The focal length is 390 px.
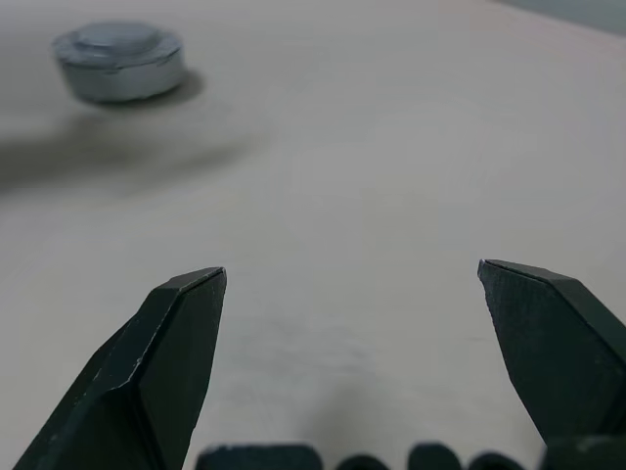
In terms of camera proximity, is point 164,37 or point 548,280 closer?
point 548,280

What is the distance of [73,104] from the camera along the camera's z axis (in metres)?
0.281

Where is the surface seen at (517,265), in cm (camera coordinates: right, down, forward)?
(4.9, 0.7, 9.1)

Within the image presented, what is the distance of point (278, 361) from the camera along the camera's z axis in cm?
14.2

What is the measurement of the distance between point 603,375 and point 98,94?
0.321 meters

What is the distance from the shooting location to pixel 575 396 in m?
0.067

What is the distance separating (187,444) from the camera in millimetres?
73

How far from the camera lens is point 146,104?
286 mm

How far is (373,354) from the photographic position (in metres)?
0.152

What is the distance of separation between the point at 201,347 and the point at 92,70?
263 mm

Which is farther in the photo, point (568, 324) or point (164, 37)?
point (164, 37)

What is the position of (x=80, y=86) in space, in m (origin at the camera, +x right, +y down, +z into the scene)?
(-0.169, -0.111, 0.274)

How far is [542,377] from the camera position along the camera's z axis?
0.075m

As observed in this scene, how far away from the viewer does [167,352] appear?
0.066m

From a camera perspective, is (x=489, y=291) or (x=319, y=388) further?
(x=319, y=388)

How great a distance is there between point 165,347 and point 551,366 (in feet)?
0.234

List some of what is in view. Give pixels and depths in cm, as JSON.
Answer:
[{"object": "motor housing", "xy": [118, 61], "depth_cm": 26.3}]
